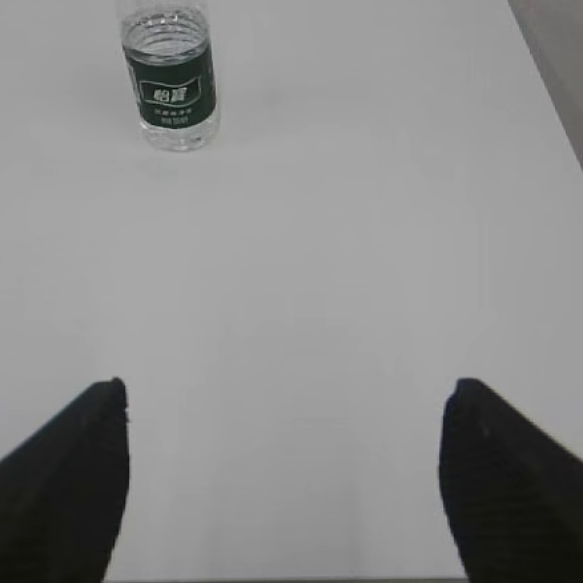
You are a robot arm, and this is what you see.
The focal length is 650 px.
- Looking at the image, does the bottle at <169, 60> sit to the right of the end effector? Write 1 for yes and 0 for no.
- 0
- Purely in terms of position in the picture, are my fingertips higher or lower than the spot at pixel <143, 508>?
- In the picture, the fingertips appear higher than the spot at pixel <143, 508>.
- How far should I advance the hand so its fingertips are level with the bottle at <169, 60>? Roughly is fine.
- Along the tool axis, the bottle at <169, 60> sits beyond the tool tip by 34 centimeters.
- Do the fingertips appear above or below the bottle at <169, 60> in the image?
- In the image, the fingertips are below the bottle at <169, 60>.
